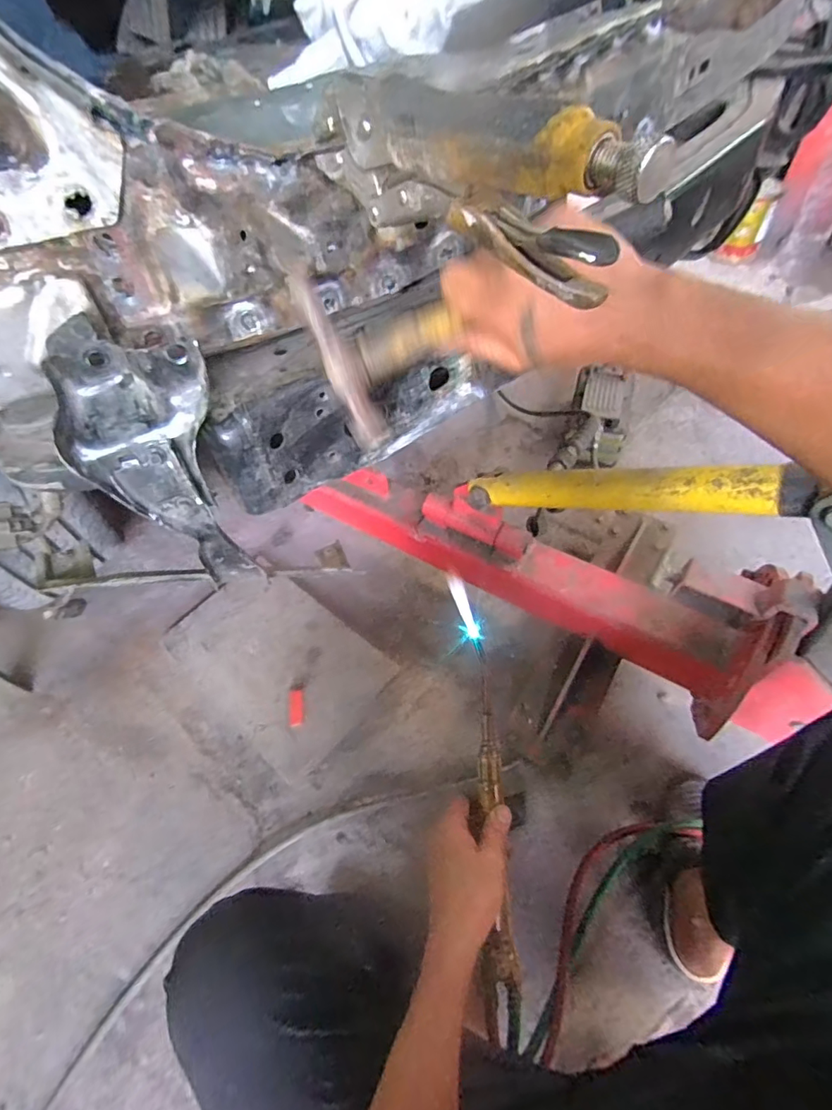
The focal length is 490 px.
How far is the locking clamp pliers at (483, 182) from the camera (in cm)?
22.0
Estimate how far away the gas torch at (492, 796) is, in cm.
50.3
